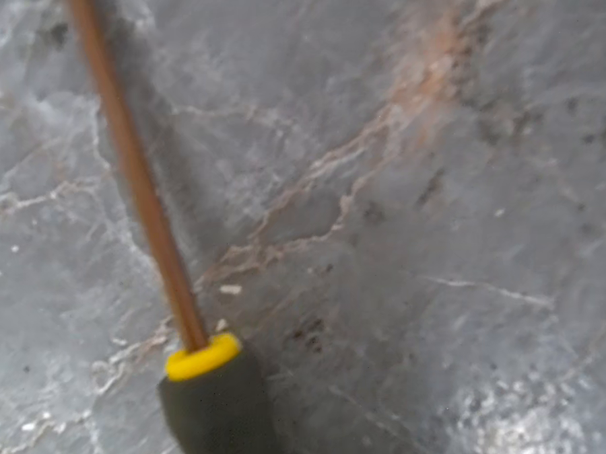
How far away does pixel column 524, row 379 sit from the point where this was shot (inches)? Tell me briefly.
Its depth is about 3.4 in.
From this vantage point, how far off is pixel column 571, row 217 (inches)? Tell me briefly.
About 3.2 in from the camera.
Judge whether pixel column 487, row 153 lies more than 8 in away from the camera. Reply YES or NO.
NO
Report the depth value at pixel column 544, row 277. Give it in inches. Tell me briefly.
About 3.3 in.
Under 2.2 in from the camera, pixel column 101, row 329? Reply YES or NO.
NO
Where along the depth axis is pixel column 227, row 316, counting from the camera (inches)? Tell me briefly.
Approximately 3.5 in.
Not the pixel distance, the real one: how far is pixel column 524, row 379 from pixel column 571, row 217 (inches)? Tell me briefly.
Somewhere around 1.2 in.
Depth of pixel column 80, row 329 from the viewer (inches)? Tell me briefly.
That's 3.7 in.
